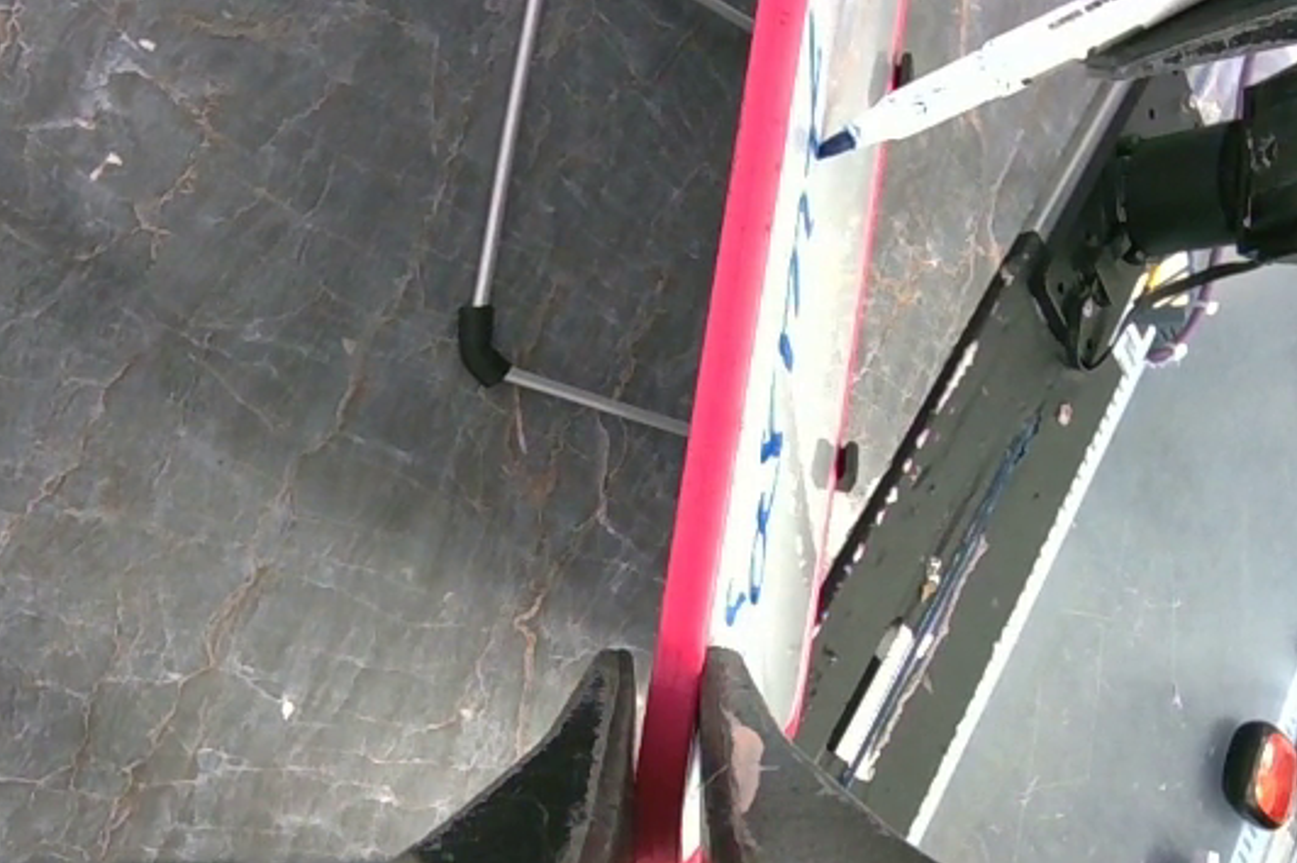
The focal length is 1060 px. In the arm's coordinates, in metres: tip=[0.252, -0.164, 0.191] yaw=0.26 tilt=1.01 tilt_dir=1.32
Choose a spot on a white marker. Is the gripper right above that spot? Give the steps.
White marker: pixel (1054, 40)
Going straight down, the gripper lands at: (264, 585)
Offset right in the image ≈ 0.076 m
Offset up in the image ≈ 0.104 m
Image right, in the arm's axes = (cos(yaw), sin(yaw)) = (cos(0.26), sin(0.26)) = (0.966, 0.257)
Image up, in the arm's axes = (-sin(yaw), cos(yaw)) = (-0.257, 0.966)
Move = offset right × image right + offset up × image up = 0.076 × (0.966, 0.257) + 0.104 × (-0.257, 0.966) = (0.047, 0.120) m
Goal = tip + move = (0.252, -0.164) + (0.047, 0.120) = (0.299, -0.044) m
Length of the move = √(0.047² + 0.120²) = 0.129 m
Lined up (within 0.02 m)? 0.129 ≥ 0.02, so no
